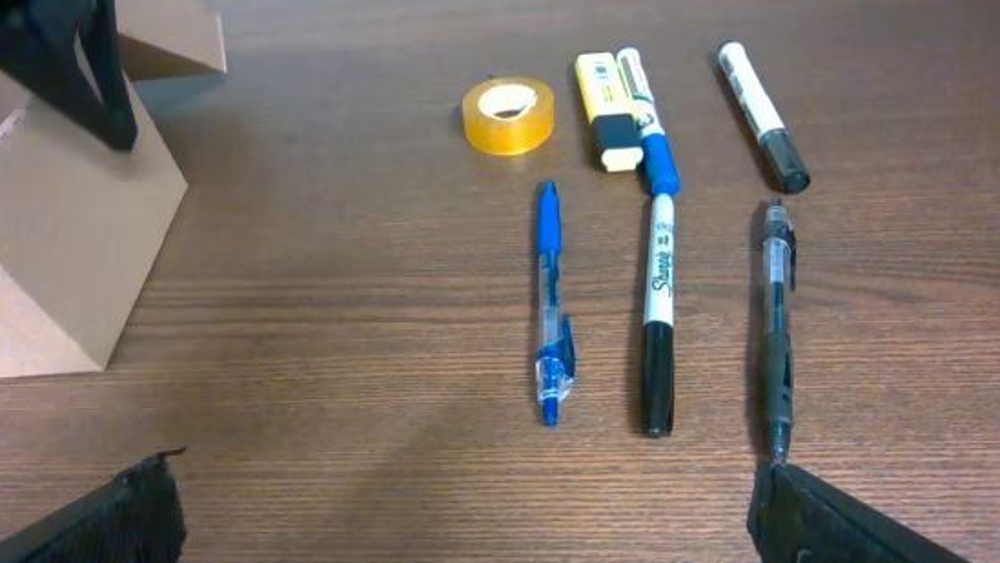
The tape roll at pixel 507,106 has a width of 5.3 cm.
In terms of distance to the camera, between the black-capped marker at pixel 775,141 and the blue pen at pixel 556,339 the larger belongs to the black-capped marker.
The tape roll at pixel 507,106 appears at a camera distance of 35.6 cm.
